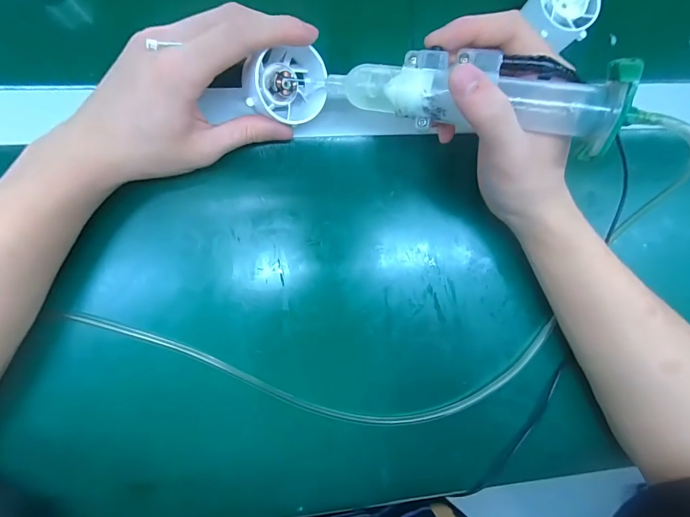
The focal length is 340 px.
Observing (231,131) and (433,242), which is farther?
(433,242)

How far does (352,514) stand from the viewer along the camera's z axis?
27.5 centimetres

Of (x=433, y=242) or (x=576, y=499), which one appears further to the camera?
(x=576, y=499)

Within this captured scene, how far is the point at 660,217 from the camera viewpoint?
696 millimetres

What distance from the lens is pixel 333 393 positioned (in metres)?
0.27

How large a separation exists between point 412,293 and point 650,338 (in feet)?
0.53

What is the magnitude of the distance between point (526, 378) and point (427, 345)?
0.304ft

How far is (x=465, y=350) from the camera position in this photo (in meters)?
0.28

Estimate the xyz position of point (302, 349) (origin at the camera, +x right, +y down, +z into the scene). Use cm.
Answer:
(-3.4, 7.4, 27.5)

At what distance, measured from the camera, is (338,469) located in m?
0.27

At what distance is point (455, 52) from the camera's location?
0.641ft

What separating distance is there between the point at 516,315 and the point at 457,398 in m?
0.09

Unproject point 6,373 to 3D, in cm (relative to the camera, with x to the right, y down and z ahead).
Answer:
(-23.6, 8.0, 23.6)

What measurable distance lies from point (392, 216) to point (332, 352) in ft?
0.40

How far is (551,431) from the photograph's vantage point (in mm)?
295

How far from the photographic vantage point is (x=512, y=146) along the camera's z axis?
189 millimetres

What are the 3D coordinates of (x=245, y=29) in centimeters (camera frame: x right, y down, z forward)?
(-5.8, -13.3, 19.7)

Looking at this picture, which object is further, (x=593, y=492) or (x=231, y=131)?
(x=593, y=492)

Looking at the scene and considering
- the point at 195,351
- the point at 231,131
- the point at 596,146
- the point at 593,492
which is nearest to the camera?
the point at 596,146

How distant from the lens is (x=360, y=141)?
0.880 ft

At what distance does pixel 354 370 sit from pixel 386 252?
9.9 centimetres

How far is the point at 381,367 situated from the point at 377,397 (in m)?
0.03

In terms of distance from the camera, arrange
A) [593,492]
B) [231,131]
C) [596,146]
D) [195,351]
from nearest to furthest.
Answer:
[596,146], [231,131], [195,351], [593,492]
